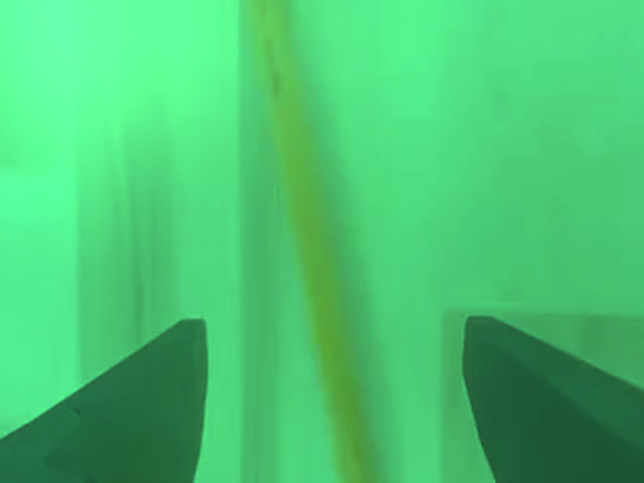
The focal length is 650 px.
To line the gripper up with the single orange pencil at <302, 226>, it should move 5 mm to the left and 10 mm up.
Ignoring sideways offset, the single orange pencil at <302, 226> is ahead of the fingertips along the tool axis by 27 mm.
